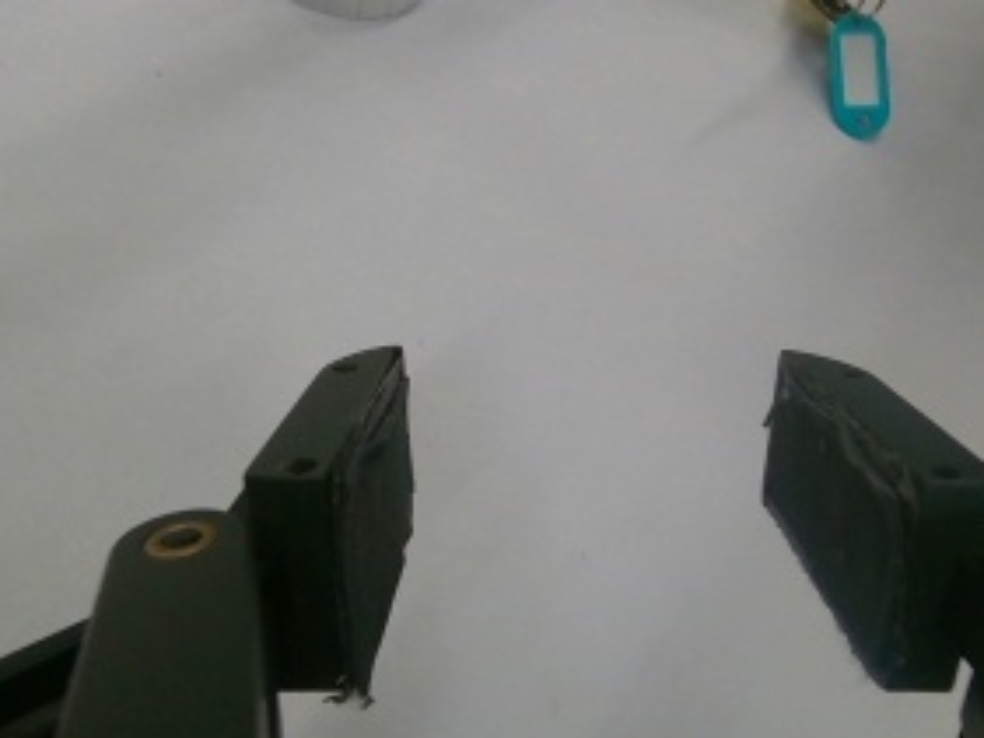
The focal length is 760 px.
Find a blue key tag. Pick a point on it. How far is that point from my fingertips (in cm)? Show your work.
Where the fingertips would meet: pixel (576, 387), depth: about 10.8 cm
Blue key tag: pixel (859, 43), depth: about 29.9 cm
Forward = object depth - fingertip depth = 29.9 - 10.8 = 19.1 cm
Right of the fingertips: about 12.0 cm
Down from the fingertips: about -14.5 cm
Total distance = sqrt(forward^2 + right^2 + down^2) = sqrt(19.1^2 + 12.0^2 + (-14.5)^2) = 26.8 cm
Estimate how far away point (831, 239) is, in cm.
25.9
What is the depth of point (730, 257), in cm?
24.1
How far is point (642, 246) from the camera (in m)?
0.232
